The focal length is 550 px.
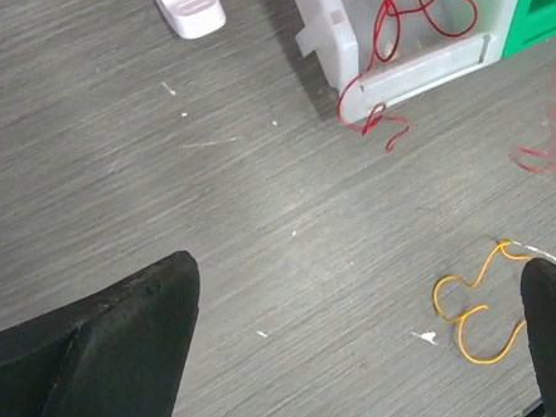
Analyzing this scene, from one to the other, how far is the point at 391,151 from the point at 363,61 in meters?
0.065

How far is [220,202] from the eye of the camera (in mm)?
356

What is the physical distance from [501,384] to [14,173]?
1.195 ft

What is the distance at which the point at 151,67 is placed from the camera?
1.124 feet

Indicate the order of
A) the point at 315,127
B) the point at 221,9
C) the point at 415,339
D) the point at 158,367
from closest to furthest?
the point at 158,367 → the point at 221,9 → the point at 315,127 → the point at 415,339

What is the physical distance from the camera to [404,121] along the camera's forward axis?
372 mm

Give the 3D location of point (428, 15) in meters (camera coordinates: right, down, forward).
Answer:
(0.104, -0.134, 0.364)

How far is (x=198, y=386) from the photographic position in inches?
14.34

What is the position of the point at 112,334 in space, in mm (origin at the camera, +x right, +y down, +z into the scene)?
(-29, 23, 105)

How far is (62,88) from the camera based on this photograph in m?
0.336

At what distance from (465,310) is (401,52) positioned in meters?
0.195

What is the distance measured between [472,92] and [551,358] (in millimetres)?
300

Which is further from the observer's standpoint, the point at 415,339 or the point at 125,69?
the point at 415,339

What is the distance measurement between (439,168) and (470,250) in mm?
67

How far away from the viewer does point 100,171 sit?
34.3 centimetres

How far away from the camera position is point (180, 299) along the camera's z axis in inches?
5.52

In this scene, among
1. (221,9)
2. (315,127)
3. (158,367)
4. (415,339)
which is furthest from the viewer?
(415,339)

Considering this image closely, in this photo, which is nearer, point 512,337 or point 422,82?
point 422,82

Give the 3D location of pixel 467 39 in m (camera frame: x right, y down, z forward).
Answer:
(0.120, -0.108, 0.330)

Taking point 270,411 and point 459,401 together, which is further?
point 459,401

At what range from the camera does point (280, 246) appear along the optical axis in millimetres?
365

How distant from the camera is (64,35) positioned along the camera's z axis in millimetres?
333

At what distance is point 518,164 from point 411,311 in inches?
5.43
